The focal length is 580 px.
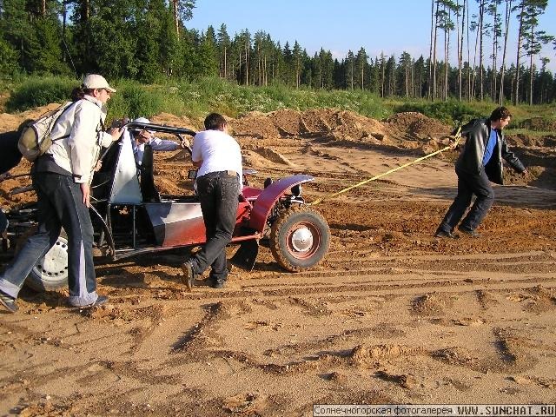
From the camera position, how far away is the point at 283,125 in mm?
27891

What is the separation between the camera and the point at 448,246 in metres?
7.77

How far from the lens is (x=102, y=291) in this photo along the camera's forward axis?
19.3 ft

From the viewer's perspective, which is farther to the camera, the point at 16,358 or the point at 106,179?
the point at 106,179

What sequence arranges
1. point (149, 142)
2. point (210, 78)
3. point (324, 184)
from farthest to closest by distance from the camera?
point (210, 78)
point (324, 184)
point (149, 142)

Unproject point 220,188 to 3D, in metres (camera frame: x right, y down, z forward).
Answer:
(-0.57, -0.20, 5.69)

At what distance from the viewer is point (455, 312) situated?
5.37 metres

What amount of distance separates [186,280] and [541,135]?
2002 centimetres

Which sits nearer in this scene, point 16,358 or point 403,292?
point 16,358

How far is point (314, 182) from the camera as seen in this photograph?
45.3ft

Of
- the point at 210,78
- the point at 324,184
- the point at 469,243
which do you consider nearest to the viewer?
the point at 469,243

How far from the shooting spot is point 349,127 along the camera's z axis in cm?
2609

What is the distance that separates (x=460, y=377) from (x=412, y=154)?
14376 millimetres

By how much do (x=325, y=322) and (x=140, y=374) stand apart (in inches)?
67.5

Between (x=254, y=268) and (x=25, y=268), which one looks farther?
(x=254, y=268)

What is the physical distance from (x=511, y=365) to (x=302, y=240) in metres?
2.85

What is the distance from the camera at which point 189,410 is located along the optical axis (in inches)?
141

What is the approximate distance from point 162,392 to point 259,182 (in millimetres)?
9504

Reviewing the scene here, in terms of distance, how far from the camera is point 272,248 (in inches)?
254

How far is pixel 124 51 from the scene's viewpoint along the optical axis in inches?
1380

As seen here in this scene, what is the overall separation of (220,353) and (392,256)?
3.49 m

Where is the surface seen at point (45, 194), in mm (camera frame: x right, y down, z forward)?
(-2051, -127, 5105)

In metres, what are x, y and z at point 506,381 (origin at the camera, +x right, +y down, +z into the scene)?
(1.57, 1.19, 3.98)
